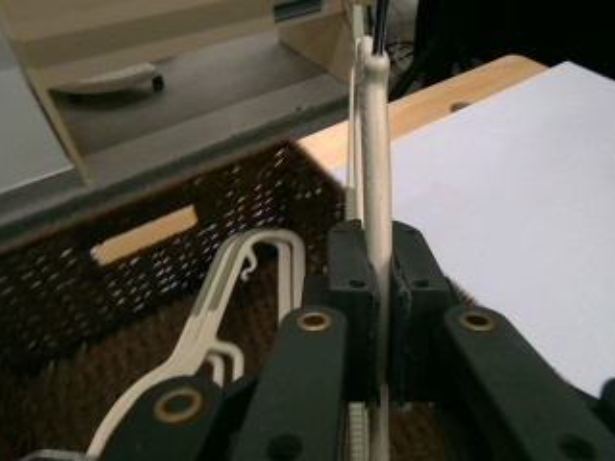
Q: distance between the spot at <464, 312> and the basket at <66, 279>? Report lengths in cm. roughly 30.4 centimeters
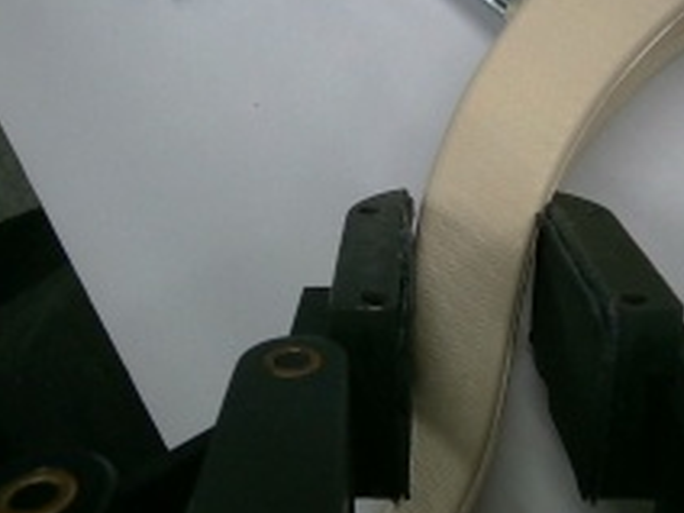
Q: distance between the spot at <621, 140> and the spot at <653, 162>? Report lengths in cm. roughly 0.7 centimeters
